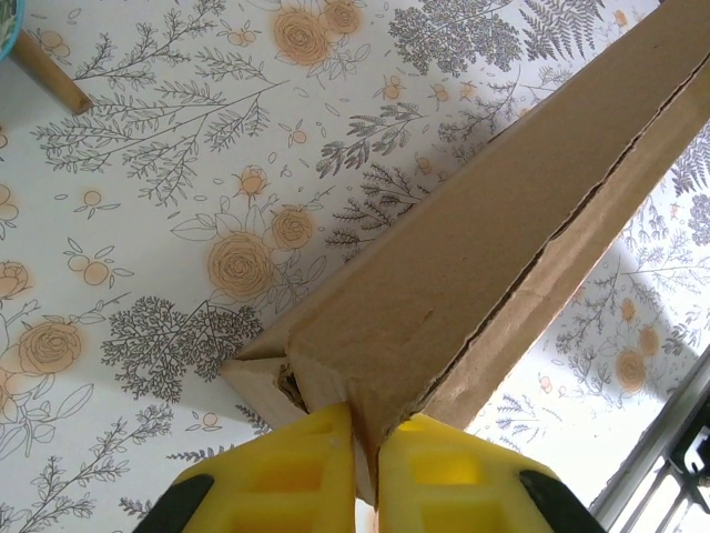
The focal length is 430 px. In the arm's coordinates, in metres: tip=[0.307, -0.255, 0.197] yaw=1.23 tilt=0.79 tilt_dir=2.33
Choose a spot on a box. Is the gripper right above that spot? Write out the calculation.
Box: pixel (425, 321)
Going straight down, the gripper lands at: (238, 390)
Error right in the image ≈ 0.010 m
Error up in the image ≈ 0.023 m
Image right, in the arm's axes = (cos(yaw), sin(yaw)) = (cos(1.23), sin(1.23)) = (0.334, 0.942)
Image up, in the arm's axes = (-sin(yaw), cos(yaw)) = (-0.942, 0.334)
Move = error right * image right + error up * image up = 0.010 * (0.334, 0.942) + 0.023 * (-0.942, 0.334) = (-0.018, 0.017) m
New position = tip + move = (0.307, -0.255) + (-0.018, 0.017) = (0.289, -0.238) m
Distance to move = sqrt((-0.018)^2 + 0.017^2) = 0.025 m
Lined up (within 0.02 m)? 0.025 >= 0.02, so no
